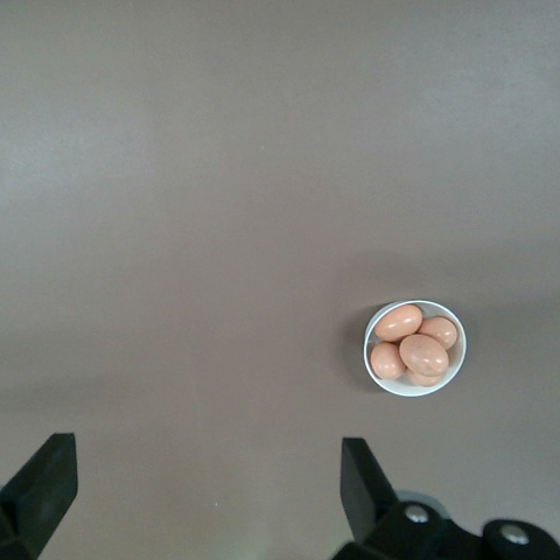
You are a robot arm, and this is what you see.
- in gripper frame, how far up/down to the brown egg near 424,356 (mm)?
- Down by 60 mm
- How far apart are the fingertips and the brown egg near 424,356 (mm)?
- 391 mm
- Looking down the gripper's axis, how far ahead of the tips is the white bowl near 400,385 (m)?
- 0.367 m
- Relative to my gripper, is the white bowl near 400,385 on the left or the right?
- Right
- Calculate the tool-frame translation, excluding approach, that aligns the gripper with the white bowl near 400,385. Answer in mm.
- Right by 206 mm, then down by 109 mm
